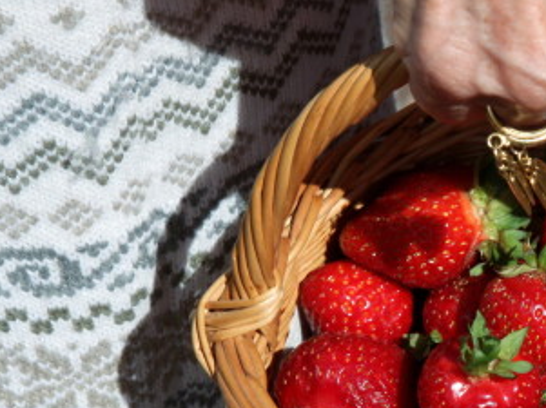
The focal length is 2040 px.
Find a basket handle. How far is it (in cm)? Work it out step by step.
Pixel: (280, 200)
Edges: (200, 363), (392, 48)
Span in pixels = sqrt((392 - 200)^2 + (363 - 48)^2) = 369 px
Real span ≈ 9.2 cm
Distance = focal length * real span / span in pixels = 2040 * 9.2 / 369 = 50.9 cm
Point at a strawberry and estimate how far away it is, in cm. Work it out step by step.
Pixel: (427, 225)
Edges: (341, 251), (505, 204)
Span in pixels = sqrt((505 - 341)^2 + (251 - 204)^2) = 171 px
Real span ≈ 4.8 cm
Distance = focal length * real span / span in pixels = 2040 * 4.8 / 171 = 57.3 cm
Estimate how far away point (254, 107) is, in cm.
54.8
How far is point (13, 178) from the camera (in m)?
0.514
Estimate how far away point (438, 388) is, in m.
0.533
